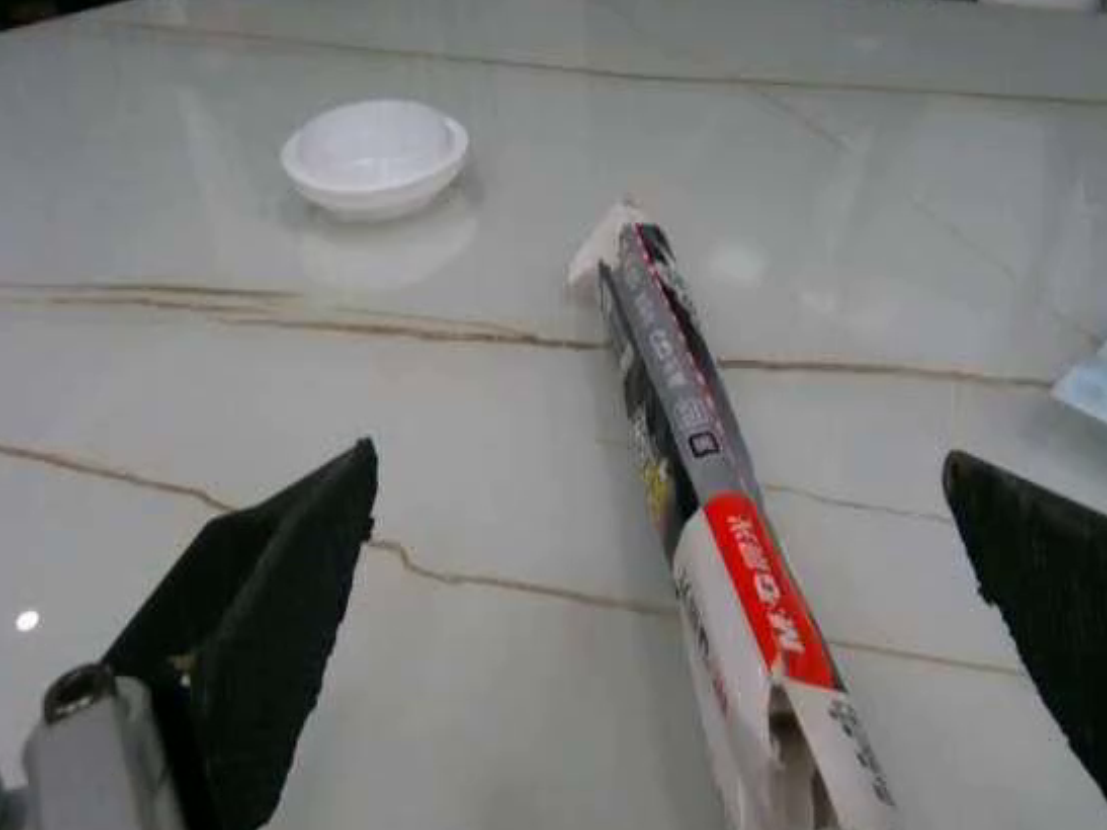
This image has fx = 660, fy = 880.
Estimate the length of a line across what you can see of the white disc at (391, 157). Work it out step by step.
Physical span ≈ 9.2 cm
Edge pixels: (285, 169), (470, 149)
Span in the image = √((470 - 285)² + (169 - 149)²) = 186 px
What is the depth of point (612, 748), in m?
0.150
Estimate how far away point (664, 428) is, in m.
0.174
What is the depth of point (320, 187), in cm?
31.6
